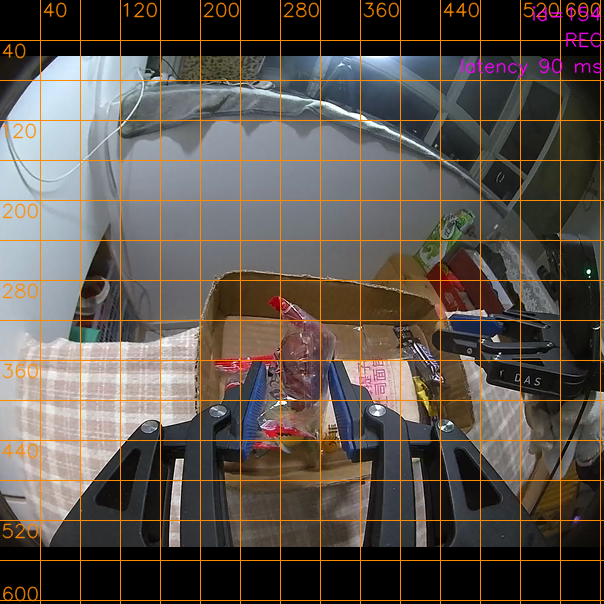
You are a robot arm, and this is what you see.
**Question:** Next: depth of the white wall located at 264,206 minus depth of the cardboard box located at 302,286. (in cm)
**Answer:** 34.6 cm

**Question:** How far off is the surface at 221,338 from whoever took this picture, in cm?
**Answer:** 21.5 cm

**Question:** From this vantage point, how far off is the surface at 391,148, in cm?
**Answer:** 47.7 cm

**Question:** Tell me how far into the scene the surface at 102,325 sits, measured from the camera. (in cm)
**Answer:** 44.8 cm

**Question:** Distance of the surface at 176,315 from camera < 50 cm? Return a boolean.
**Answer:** false

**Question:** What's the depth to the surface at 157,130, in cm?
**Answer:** 30.9 cm

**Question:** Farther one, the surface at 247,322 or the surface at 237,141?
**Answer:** the surface at 237,141

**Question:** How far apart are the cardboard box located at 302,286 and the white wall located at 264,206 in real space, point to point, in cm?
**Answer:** 43.3 cm

